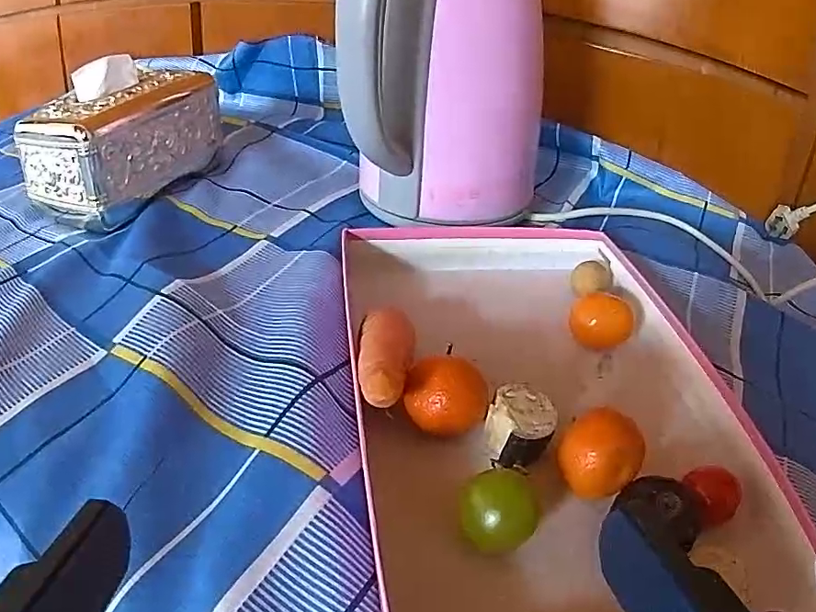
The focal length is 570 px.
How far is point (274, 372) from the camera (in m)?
0.28
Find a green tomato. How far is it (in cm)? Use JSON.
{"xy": [497, 510], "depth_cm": 19.6}
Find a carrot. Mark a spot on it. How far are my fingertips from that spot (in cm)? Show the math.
Where the fingertips would meet: at (362, 485), depth: about 13.1 cm
Carrot: at (386, 354), depth: about 24.7 cm
Forward = object depth - fingertip depth = 24.7 - 13.1 = 11.6 cm
Right of the fingertips: about 1.0 cm
Down from the fingertips: about -2.8 cm
Distance = sqrt(forward^2 + right^2 + down^2) = sqrt(11.6^2 + 1.0^2 + (-2.8)^2) = 12.0 cm
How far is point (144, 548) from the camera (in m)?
0.20
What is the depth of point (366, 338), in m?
0.26
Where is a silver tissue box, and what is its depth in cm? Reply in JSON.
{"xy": [121, 147], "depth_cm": 40.4}
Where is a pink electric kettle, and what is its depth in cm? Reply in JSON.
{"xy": [441, 65], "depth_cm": 33.3}
